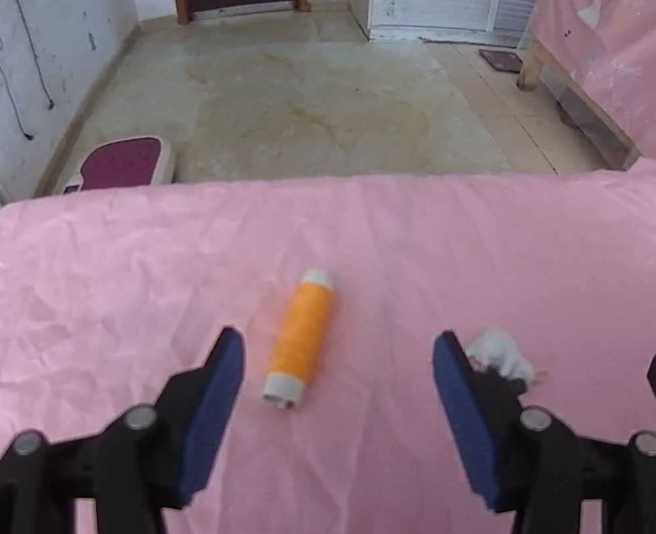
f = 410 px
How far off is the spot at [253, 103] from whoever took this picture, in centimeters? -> 165.9 centimeters.
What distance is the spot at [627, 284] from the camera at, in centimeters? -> 18.5 centimeters.
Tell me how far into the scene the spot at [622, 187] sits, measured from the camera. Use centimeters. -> 23.1 centimeters.
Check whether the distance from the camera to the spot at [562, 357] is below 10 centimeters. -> No.
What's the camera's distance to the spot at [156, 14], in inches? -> 87.5 inches.
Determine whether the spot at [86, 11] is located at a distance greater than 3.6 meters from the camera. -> No.
